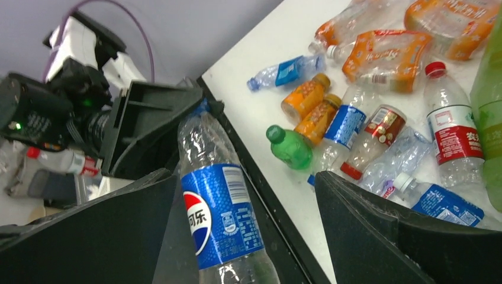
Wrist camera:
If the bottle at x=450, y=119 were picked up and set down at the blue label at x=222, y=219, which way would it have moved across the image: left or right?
left
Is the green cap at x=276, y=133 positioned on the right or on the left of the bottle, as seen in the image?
left
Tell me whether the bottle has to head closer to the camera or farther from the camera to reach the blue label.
closer
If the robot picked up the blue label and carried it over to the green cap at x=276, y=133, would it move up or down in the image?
up
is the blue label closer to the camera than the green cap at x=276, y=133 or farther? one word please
closer
